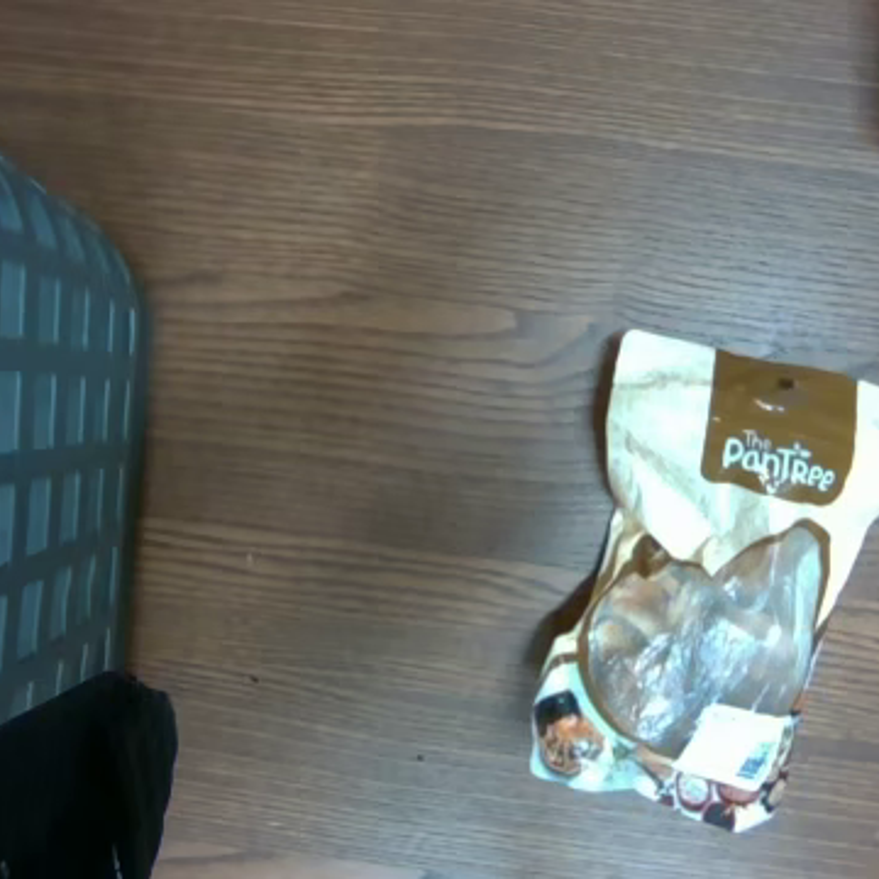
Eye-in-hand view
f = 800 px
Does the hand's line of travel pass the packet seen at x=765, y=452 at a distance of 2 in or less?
No

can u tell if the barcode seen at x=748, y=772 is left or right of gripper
Right

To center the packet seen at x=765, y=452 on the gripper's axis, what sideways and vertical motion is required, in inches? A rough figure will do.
Right: 4 in / down: 3 in

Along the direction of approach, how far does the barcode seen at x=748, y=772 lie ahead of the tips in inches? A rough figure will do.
8 in

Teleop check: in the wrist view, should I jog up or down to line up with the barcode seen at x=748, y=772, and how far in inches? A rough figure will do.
Down: 9 in

